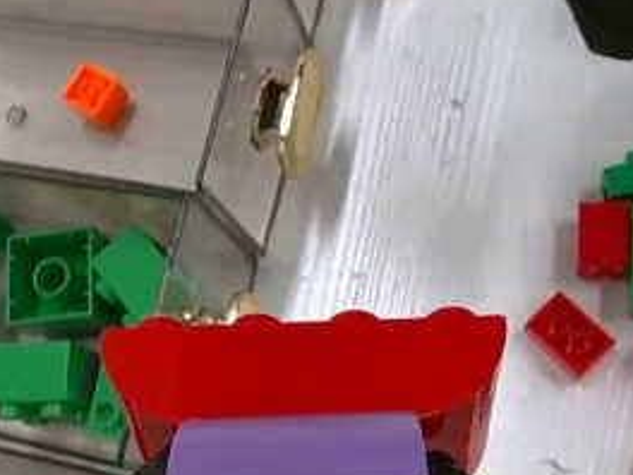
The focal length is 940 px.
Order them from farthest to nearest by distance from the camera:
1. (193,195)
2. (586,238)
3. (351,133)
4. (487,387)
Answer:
1. (351,133)
2. (586,238)
3. (193,195)
4. (487,387)

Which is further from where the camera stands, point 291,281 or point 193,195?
point 291,281

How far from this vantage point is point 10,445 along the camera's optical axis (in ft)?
1.039

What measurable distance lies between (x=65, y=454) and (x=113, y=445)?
0.016m

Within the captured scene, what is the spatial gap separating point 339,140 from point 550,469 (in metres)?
0.134

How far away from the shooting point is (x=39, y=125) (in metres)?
0.366

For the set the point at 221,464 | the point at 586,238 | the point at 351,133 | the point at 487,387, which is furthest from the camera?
the point at 351,133

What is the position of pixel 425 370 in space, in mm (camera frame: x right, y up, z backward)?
(16, -20, -139)

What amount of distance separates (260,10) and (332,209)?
0.235ft

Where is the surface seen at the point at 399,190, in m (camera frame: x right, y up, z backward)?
(0.028, 0.015, -0.324)

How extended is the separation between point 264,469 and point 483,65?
0.792 feet

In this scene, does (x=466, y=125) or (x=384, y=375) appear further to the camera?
(x=466, y=125)

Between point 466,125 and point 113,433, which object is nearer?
point 113,433

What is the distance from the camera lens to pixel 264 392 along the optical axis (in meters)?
0.137

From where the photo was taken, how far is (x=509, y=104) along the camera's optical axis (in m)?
0.324

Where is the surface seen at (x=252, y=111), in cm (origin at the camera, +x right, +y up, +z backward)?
(-1.9, 3.8, -29.6)

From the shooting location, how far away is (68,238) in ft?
1.045

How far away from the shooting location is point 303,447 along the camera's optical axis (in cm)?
11.8

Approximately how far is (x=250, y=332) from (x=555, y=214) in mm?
184

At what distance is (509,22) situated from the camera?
334 mm

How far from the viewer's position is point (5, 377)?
29.7 centimetres

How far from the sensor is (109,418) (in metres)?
0.298

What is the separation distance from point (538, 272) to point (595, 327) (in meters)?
0.029
